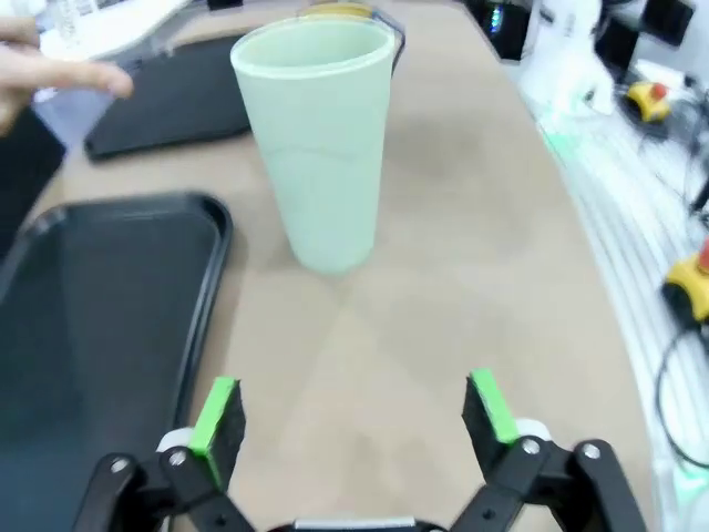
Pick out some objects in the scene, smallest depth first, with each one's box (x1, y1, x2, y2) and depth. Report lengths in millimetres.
- light green plastic cup: [230, 16, 395, 274], 169 mm
- black plastic tray: [0, 193, 233, 532], 279 mm

